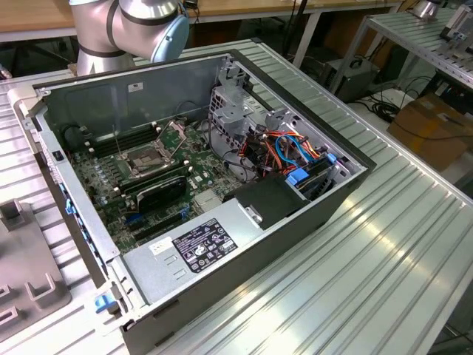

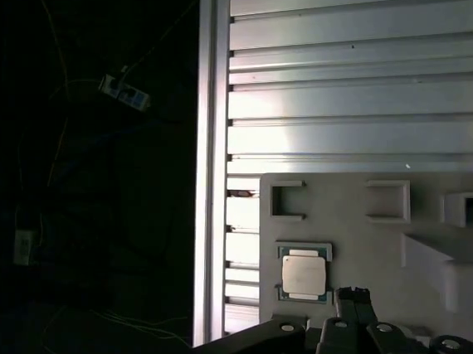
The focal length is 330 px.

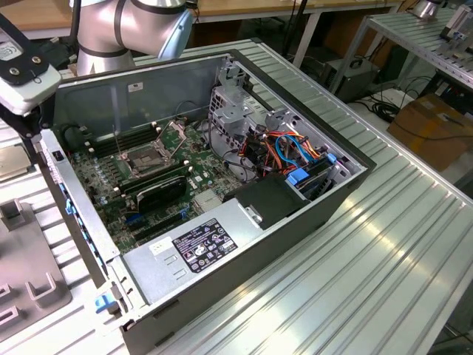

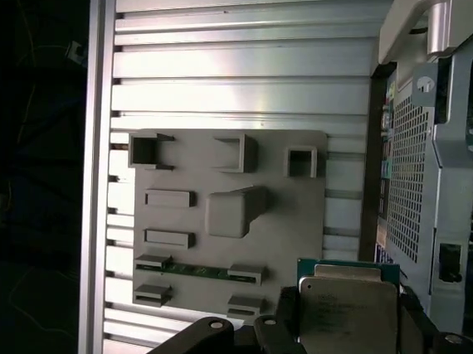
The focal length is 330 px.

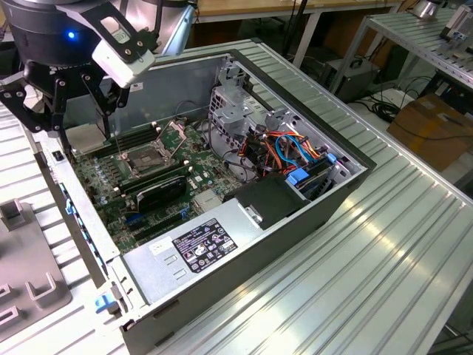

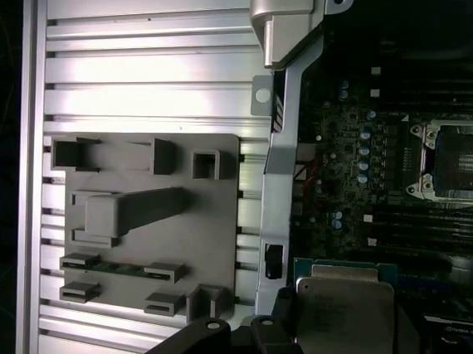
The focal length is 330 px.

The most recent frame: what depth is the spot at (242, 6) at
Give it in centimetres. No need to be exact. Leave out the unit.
35
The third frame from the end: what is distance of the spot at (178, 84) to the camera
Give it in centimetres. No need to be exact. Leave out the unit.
38
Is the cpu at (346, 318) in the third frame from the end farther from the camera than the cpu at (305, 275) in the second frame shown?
No.
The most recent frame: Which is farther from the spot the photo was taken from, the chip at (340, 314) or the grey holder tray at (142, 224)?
grey holder tray
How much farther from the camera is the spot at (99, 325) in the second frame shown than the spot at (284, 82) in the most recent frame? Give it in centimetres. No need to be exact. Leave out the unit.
109
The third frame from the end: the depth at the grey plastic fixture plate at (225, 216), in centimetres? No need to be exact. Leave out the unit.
22
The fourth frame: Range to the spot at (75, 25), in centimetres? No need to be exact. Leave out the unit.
130
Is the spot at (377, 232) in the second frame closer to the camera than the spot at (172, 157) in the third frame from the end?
Yes.
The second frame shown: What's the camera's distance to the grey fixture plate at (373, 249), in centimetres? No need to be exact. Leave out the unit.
32
